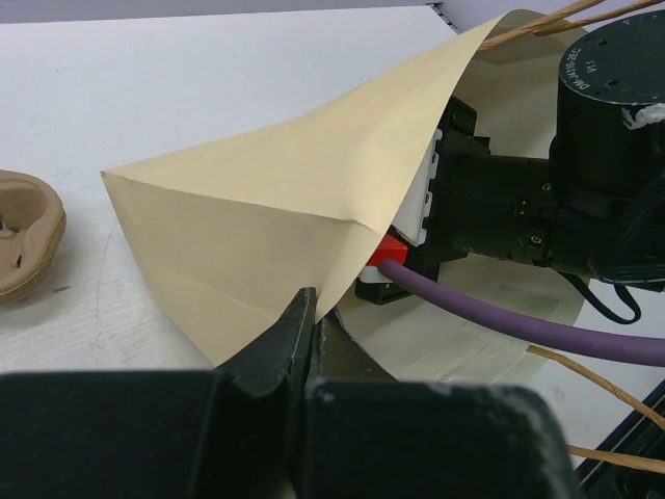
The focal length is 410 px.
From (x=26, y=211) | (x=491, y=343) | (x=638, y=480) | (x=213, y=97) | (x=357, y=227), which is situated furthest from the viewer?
(x=213, y=97)

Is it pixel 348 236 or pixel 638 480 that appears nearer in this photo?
pixel 348 236

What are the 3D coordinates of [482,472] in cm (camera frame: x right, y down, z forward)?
(1.1, 1.5, 2.9)

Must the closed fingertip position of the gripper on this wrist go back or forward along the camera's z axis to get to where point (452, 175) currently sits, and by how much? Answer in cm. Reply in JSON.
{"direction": "forward", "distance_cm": 6.8}

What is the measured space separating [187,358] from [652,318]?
21.62 inches

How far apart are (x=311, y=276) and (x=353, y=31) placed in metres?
0.62

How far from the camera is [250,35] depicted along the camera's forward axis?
57.4 cm

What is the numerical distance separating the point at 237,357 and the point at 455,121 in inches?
7.28

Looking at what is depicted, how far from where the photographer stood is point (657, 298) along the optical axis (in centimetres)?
52.8

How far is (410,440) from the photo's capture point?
0.03 metres

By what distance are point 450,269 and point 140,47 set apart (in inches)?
18.39

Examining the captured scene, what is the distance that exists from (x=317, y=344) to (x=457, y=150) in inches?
6.32

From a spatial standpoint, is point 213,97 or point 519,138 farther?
point 213,97

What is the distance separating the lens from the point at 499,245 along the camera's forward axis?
0.686 ft

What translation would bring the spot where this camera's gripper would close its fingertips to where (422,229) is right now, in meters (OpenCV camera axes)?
(0.051, -0.030, 0.055)

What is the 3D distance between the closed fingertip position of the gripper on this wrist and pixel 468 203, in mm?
107

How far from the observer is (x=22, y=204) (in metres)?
0.32

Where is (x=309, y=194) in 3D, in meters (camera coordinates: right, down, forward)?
(-0.008, -0.023, 0.159)

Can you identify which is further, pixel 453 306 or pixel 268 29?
pixel 268 29

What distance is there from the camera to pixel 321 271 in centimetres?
15.0

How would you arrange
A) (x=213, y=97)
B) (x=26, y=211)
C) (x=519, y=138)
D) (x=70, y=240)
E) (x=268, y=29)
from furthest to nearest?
(x=268, y=29) → (x=213, y=97) → (x=70, y=240) → (x=26, y=211) → (x=519, y=138)

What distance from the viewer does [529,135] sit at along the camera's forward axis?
0.25m

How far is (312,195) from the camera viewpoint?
158 mm

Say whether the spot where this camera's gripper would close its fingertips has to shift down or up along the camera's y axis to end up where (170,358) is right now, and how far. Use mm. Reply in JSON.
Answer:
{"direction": "down", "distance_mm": 67}

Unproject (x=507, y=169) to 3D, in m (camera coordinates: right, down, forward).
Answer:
(0.090, -0.043, 0.205)

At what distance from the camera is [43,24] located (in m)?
0.48

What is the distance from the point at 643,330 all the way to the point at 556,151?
1.490ft
